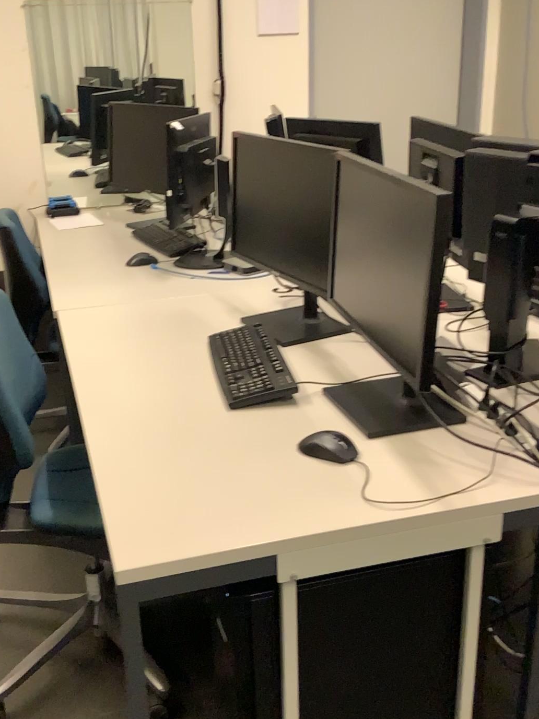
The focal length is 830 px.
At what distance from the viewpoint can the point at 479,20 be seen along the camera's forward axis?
171 inches

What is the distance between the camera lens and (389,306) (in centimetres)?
167

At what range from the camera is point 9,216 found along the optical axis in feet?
11.0

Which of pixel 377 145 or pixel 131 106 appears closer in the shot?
pixel 377 145

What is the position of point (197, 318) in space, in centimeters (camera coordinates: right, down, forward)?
(-21, -12, 244)

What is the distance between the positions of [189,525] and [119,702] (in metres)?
0.85

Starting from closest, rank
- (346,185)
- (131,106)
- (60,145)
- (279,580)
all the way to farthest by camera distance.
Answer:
(279,580), (346,185), (131,106), (60,145)

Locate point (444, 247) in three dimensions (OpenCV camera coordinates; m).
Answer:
(0.30, -0.19, 1.44)

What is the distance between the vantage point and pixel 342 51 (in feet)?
14.2

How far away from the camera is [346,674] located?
1554 mm

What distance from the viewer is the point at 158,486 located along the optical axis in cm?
152

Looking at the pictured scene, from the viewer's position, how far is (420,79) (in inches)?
178

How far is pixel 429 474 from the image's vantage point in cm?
154

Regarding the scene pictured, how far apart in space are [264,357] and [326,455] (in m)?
0.49

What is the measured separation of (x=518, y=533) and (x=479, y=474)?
0.13 metres

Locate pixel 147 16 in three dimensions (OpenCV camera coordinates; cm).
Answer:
(-57, -159, 382)

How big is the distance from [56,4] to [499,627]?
322 centimetres

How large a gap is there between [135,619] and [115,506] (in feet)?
0.69

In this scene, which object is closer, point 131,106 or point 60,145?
point 131,106

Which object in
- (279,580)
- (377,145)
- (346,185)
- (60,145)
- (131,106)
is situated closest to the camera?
(279,580)

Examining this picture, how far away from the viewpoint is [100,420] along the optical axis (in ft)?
5.92

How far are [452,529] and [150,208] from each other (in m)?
2.71

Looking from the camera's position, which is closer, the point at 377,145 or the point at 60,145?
the point at 377,145
